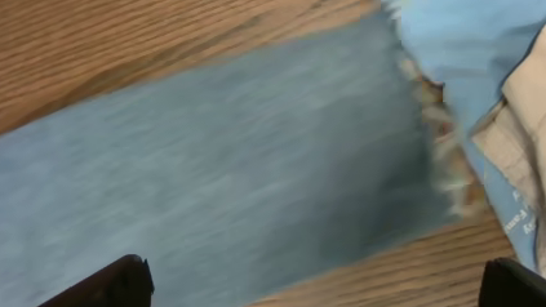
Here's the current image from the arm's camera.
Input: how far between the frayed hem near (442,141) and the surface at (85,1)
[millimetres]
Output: 242 millimetres
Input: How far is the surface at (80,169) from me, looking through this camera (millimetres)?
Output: 293 millimetres
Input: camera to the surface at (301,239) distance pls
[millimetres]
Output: 267 millimetres
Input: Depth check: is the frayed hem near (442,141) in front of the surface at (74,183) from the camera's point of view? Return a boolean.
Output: true
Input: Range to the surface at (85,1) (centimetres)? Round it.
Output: 28 centimetres
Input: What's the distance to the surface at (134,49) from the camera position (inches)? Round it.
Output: 11 inches
